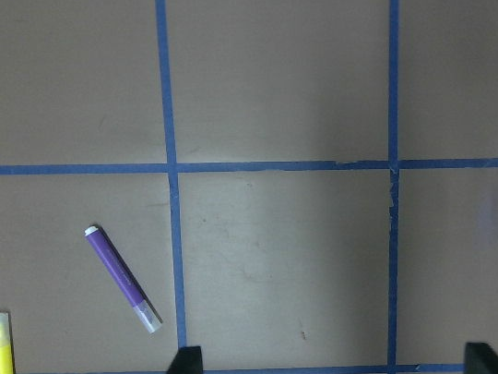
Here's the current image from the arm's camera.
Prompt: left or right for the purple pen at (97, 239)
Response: left

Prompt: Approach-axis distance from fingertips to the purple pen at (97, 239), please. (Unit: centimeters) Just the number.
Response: 29.9

